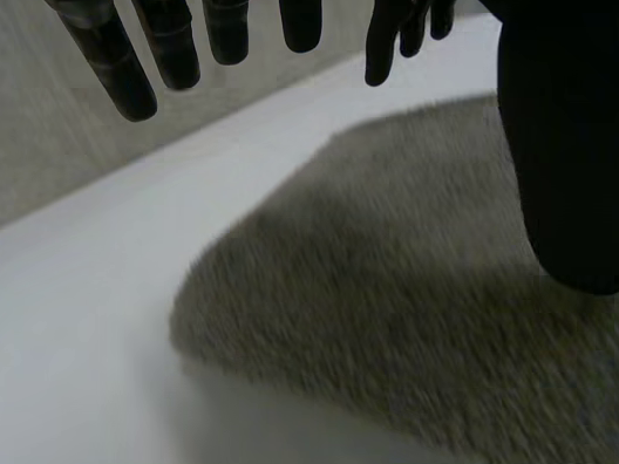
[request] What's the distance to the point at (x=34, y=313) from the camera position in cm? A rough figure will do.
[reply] Looks like 32 centimeters.
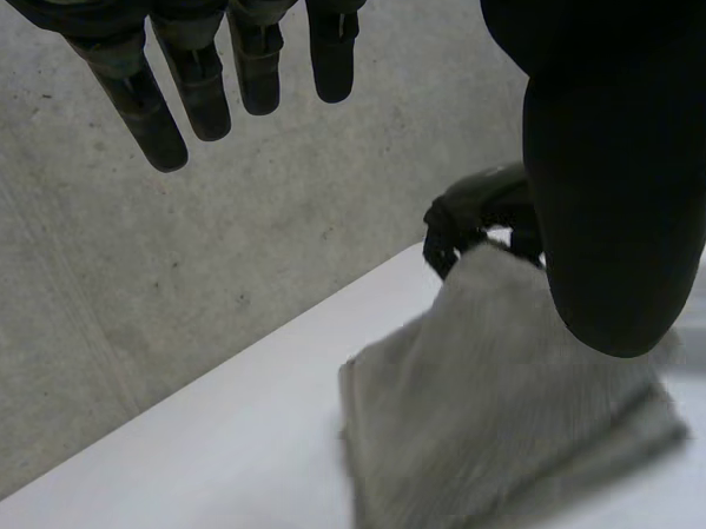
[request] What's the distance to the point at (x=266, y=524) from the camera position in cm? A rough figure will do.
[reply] Looks like 34 centimeters.
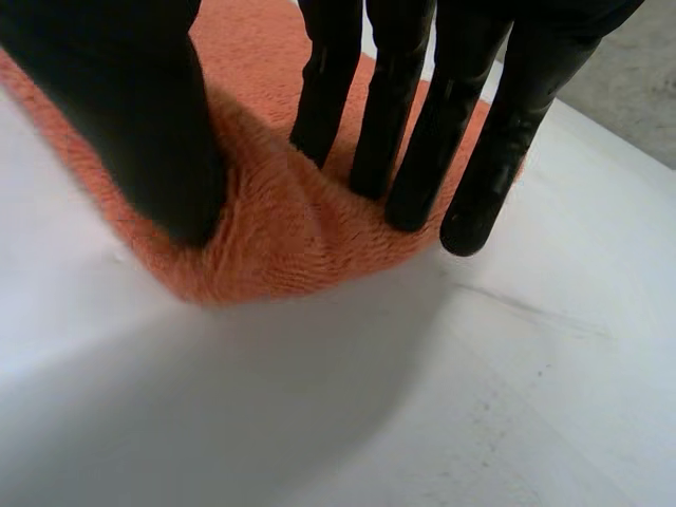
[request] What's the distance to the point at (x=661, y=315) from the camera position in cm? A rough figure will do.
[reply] Looks like 20 centimeters.
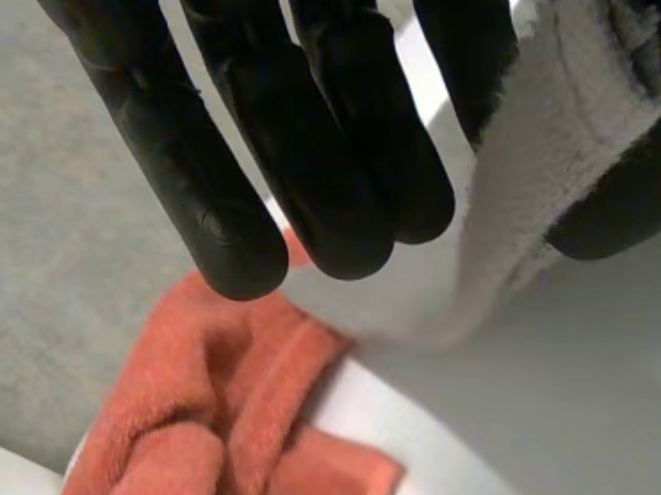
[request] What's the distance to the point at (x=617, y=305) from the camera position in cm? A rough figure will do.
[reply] Looks like 24 centimeters.
